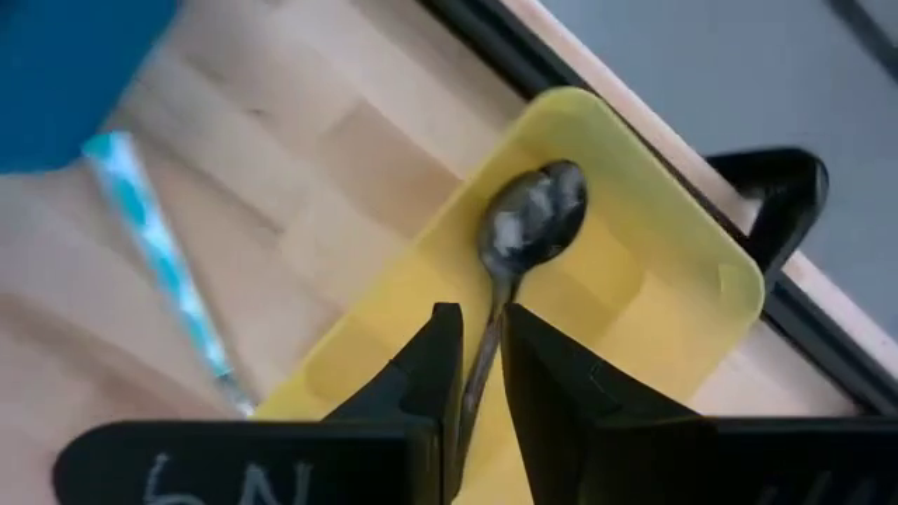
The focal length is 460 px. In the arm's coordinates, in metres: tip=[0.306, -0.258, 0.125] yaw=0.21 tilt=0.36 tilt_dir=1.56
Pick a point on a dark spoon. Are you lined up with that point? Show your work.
Dark spoon: pixel (522, 230)
Where the gripper would land: (447, 282)
Gap right in the picture: about 0.033 m
Gap up in the picture: about 0.026 m
Picture right, in the arm's axes = (cos(yaw), sin(yaw)) = (cos(0.21), sin(0.21)) = (0.978, 0.208)
Picture up, in the arm's axes = (-sin(yaw), cos(yaw)) = (-0.208, 0.978)
Move = gap right * picture right + gap up * picture up = 0.033 * (0.978, 0.208) + 0.026 * (-0.208, 0.978) = (0.027, 0.032) m
New position = tip + move = (0.306, -0.258) + (0.027, 0.032) = (0.333, -0.226) m
Length of the move = sqrt(0.027^2 + 0.032^2) = 0.042 m
Lined up (within 0.02 m)? 0.042 >= 0.02, so no
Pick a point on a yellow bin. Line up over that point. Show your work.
Yellow bin: pixel (633, 303)
Where the gripper would land: (447, 282)
Gap right in the picture: about 0.102 m
Gap up in the picture: about -0.012 m
Picture right, in the arm's axes = (cos(yaw), sin(yaw)) = (cos(0.21), sin(0.21)) = (0.978, 0.208)
Picture up, in the arm's axes = (-sin(yaw), cos(yaw)) = (-0.208, 0.978)
Move = gap right * picture right + gap up * picture up = 0.102 * (0.978, 0.208) + (-0.012) * (-0.208, 0.978) = (0.102, 0.009) m
New position = tip + move = (0.306, -0.258) + (0.102, 0.009) = (0.408, -0.249) m
Length of the move = sqrt(0.102^2 + 0.009^2) = 0.102 m
Lined up before the move (within 0.02 m)? 0.102 >= 0.02, so no
